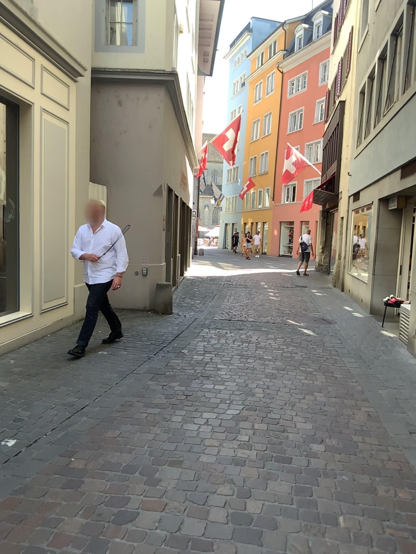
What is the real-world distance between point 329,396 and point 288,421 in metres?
0.81

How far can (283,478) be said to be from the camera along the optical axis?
2676mm

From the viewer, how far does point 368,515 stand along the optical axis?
2.37 m

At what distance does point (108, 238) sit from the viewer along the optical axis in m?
4.91

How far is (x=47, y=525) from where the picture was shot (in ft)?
7.17

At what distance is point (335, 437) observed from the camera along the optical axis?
3.29 meters

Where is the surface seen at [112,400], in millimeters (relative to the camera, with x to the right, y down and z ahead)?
(-801, 1042, 3850)

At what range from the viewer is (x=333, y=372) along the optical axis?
490 centimetres

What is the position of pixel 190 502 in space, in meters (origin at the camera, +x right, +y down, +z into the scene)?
(-0.09, 1.18, 2.40)

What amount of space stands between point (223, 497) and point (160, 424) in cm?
103

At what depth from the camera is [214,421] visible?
3441mm

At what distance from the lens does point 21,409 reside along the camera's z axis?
3580mm

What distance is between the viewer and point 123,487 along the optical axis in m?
2.52

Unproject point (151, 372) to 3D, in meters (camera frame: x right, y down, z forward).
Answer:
(-0.57, 0.97, 4.64)

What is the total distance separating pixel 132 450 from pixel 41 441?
0.63 metres
